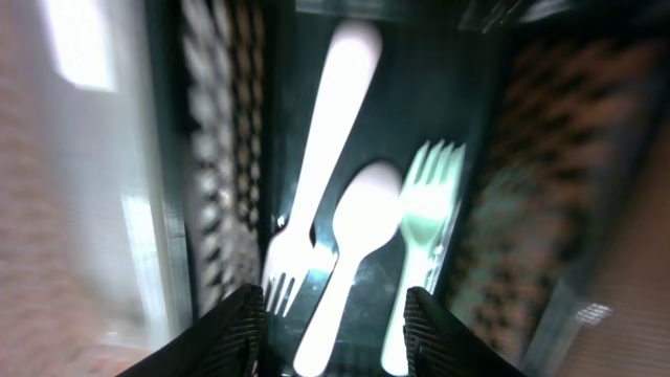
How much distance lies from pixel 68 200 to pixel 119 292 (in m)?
0.071

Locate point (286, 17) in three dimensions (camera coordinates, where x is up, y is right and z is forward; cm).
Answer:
(7.5, -2.0, 14.9)

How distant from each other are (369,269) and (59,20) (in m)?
0.201

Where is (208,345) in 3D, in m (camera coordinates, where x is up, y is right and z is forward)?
(-0.031, -0.024, 0.066)

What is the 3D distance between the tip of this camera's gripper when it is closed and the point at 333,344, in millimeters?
146

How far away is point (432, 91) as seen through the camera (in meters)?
0.158

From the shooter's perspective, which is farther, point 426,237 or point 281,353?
point 281,353

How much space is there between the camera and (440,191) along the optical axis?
6.84 inches

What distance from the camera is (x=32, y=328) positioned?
0.809 feet

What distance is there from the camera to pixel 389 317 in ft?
0.699

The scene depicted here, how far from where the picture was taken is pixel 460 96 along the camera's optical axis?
157mm

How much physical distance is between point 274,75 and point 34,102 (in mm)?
127

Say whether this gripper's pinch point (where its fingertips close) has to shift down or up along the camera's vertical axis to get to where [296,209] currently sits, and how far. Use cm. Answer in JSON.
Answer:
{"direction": "up", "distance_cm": 2.2}

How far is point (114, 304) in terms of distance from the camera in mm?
233

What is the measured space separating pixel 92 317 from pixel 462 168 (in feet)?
0.869

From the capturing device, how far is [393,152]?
170 mm

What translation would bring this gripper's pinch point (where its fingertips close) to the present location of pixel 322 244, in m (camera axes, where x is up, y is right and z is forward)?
(0.002, -0.005, 0.097)

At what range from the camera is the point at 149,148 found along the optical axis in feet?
0.604

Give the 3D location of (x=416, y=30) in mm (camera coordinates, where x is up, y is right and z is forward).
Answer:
(68, 37, 148)

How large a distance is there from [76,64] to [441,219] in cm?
20.2

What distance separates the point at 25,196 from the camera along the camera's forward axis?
0.196 meters

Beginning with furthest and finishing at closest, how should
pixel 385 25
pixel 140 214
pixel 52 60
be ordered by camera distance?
1. pixel 140 214
2. pixel 52 60
3. pixel 385 25

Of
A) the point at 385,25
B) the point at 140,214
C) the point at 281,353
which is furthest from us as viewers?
the point at 281,353

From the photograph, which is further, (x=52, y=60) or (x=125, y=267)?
(x=125, y=267)

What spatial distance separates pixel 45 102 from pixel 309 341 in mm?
204

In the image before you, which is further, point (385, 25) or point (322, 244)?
point (322, 244)

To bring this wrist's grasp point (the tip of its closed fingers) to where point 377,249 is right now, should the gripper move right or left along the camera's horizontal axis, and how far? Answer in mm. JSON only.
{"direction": "right", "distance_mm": 26}
